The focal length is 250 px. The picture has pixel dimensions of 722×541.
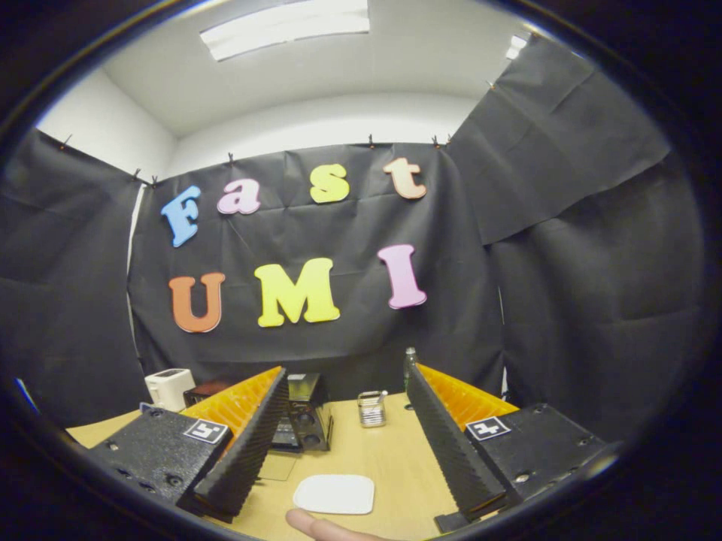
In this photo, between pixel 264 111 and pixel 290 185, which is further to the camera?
pixel 264 111

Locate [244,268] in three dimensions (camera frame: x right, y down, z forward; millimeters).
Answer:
(-539, -12, 1016)

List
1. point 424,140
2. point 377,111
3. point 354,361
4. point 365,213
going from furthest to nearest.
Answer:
point 377,111
point 424,140
point 365,213
point 354,361

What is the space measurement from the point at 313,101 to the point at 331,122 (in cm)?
54.3

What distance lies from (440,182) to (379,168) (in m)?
0.341

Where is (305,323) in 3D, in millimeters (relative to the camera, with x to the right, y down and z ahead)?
(-230, 253, 966)

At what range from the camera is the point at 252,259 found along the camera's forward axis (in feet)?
3.384

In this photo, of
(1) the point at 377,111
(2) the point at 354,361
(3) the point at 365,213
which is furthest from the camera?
(1) the point at 377,111

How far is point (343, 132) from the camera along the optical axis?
1.566 m

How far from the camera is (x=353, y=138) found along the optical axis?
1285 millimetres

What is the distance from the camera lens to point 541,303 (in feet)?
2.364

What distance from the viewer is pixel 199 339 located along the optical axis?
0.876 meters

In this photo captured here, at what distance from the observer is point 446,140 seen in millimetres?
1329

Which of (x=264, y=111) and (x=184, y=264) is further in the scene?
(x=264, y=111)

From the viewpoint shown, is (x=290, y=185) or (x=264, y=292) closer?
(x=264, y=292)

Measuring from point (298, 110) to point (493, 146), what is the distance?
5.798 ft

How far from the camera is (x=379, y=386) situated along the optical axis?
897 millimetres

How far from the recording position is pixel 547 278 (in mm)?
693

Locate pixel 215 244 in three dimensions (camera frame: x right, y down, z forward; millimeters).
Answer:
(-707, -149, 1011)

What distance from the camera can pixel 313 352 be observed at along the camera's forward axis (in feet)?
3.041

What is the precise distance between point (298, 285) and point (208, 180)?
35.79 inches

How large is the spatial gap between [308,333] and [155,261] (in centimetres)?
95.0

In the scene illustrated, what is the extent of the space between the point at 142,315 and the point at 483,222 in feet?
5.979
